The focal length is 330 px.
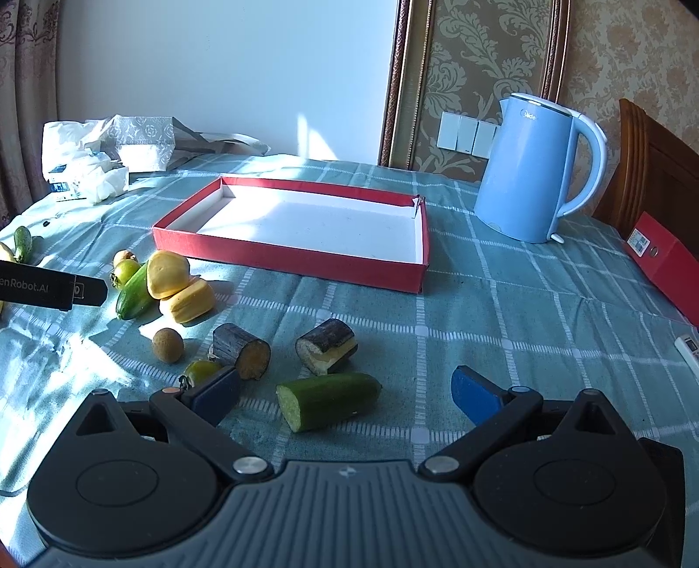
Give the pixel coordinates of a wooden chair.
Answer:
(655, 175)

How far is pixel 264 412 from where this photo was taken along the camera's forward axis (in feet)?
0.689

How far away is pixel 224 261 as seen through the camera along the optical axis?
0.336 meters

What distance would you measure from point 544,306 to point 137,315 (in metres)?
0.431

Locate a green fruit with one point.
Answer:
(201, 370)

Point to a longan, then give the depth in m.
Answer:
(167, 345), 0.224 m

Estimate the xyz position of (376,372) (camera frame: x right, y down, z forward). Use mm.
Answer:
(23, 63, 249)

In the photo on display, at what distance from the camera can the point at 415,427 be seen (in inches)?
8.33

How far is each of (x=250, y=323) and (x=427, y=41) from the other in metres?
0.677

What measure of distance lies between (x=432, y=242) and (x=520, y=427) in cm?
37.1

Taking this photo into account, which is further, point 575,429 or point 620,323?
point 620,323

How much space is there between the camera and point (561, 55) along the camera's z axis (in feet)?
1.602

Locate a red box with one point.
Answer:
(664, 267)

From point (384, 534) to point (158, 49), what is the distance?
1.116 metres

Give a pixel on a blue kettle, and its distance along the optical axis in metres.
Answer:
(535,171), 0.412 metres

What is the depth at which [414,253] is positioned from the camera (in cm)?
38.7

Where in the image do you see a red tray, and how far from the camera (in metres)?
(288, 262), 0.324 metres

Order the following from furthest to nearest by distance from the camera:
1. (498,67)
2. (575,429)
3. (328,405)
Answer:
(498,67)
(328,405)
(575,429)

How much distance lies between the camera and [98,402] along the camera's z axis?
0.225ft

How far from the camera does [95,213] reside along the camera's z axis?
0.425 m

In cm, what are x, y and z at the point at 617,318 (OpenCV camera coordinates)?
(36.5, 3.8, 32.8)

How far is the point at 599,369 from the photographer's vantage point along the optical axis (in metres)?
0.259

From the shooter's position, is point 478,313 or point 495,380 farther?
point 478,313
